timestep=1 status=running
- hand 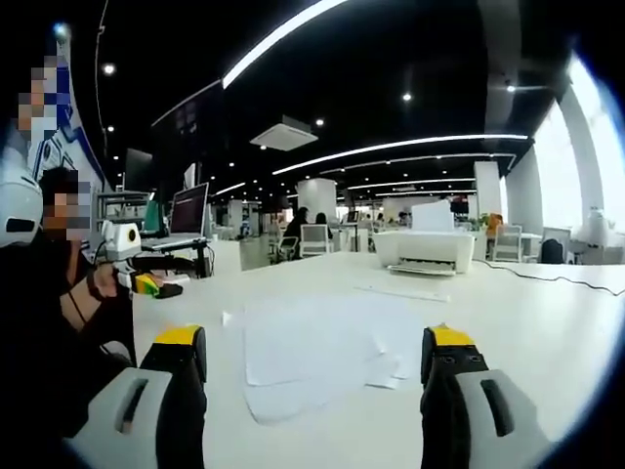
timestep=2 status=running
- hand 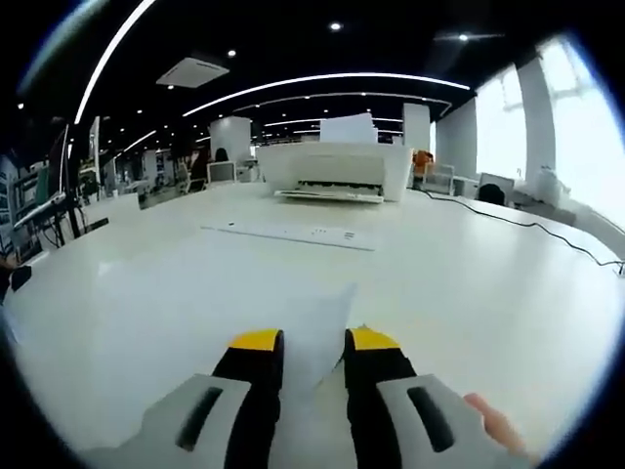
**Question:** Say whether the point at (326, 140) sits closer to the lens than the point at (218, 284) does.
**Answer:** No

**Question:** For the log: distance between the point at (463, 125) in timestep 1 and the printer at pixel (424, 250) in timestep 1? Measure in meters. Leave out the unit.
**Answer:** 4.08

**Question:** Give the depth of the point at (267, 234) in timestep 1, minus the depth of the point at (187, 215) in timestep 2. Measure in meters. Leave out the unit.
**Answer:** 4.84

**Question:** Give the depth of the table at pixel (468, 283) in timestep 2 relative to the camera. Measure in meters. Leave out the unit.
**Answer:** 0.16

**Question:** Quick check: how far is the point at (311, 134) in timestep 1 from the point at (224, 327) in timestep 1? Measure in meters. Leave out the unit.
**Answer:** 3.56

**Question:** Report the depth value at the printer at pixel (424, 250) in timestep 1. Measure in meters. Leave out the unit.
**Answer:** 0.73

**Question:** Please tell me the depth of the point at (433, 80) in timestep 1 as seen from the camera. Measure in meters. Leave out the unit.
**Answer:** 1.91

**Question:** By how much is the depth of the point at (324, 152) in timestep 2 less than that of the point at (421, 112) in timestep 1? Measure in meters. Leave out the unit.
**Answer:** 2.29

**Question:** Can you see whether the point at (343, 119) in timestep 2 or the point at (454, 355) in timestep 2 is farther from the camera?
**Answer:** point at (343, 119) in timestep 2

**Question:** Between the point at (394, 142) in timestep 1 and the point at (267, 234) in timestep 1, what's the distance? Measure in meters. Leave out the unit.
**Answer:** 3.79

